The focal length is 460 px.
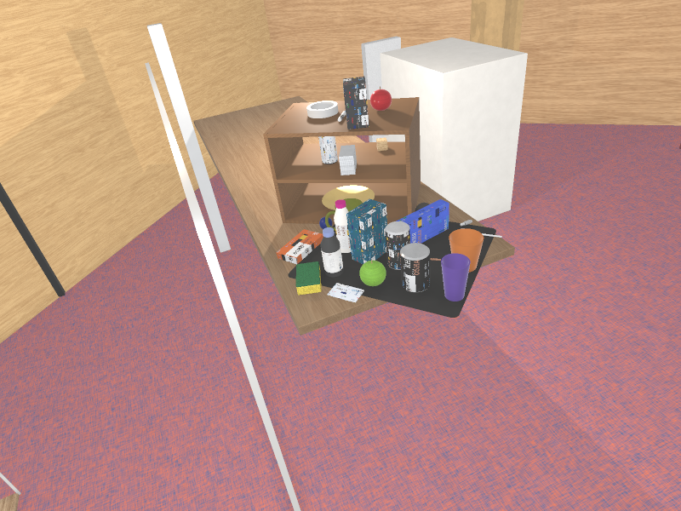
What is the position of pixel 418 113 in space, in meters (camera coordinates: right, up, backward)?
(0.254, 0.462, -1.490)

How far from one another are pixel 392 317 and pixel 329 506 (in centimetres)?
98.2

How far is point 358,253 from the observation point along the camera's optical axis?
51.03 inches

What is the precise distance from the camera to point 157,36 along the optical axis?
2.300 m

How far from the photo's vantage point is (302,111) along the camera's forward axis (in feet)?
4.953

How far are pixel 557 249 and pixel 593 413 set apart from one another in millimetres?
1116

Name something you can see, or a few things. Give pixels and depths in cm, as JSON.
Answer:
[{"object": "box", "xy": [356, 102], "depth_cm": 127.9}, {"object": "plate", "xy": [346, 193], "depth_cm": 163.6}, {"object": "can", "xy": [396, 242], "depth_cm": 121.1}]

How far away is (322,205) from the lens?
159.7 cm

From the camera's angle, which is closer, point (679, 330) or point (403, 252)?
point (403, 252)

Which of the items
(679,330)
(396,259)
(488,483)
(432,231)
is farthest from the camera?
(679,330)

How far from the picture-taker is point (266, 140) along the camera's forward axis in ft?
4.548

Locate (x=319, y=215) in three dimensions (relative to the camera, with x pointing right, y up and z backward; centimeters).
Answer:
(-7.0, 13.7, -154.5)

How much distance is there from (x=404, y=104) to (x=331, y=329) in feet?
4.110

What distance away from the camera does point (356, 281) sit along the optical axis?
1.248 metres

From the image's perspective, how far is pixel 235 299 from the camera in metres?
2.623

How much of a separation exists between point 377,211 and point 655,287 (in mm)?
1850

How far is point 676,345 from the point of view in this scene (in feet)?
6.564

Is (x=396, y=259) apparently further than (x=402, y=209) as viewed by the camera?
No
